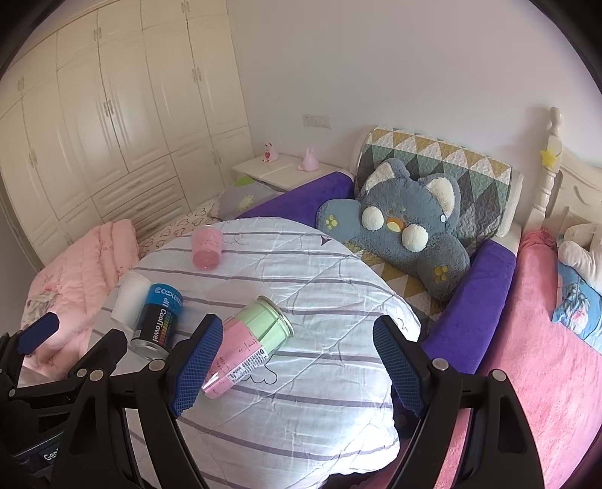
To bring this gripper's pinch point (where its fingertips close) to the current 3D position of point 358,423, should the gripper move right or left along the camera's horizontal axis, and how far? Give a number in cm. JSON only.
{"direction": "right", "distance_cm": 6.6}

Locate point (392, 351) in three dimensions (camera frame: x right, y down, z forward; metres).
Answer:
(0.041, 0.040, 0.088)

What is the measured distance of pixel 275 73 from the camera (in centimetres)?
127.0

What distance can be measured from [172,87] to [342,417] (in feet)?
7.142

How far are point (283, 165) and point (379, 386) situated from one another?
1528 mm

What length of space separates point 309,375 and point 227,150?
2.102 m

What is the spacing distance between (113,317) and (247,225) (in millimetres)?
344

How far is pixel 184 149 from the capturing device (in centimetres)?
165.3

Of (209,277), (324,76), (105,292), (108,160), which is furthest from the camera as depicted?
(108,160)

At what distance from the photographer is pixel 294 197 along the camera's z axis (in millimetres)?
888

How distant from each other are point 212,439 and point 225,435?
1.8cm

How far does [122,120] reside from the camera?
3.884ft

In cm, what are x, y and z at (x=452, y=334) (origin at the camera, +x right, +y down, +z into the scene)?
(31.7, 15.7, 37.9)

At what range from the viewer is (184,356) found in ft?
0.257

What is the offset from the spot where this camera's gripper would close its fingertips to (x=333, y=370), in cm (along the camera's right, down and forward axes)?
(4.2, 9.6, 12.0)

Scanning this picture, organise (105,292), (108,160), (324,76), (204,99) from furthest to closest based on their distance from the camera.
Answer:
(204,99), (108,160), (324,76), (105,292)

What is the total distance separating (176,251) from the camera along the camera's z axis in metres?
0.480

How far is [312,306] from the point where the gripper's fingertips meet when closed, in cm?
19.9

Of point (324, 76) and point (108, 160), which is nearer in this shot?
point (324, 76)

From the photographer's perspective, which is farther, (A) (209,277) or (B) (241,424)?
(A) (209,277)

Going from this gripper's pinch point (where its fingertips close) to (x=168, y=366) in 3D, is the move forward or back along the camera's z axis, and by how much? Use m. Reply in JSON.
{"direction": "back", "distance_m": 0.058}

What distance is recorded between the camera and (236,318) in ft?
0.842

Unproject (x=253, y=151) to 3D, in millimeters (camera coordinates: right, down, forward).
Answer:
(-417, -1034, 2057)

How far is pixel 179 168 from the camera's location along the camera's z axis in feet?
5.595

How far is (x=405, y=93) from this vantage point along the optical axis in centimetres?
75.1

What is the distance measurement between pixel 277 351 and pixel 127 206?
1959 mm

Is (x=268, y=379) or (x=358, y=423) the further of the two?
(x=268, y=379)
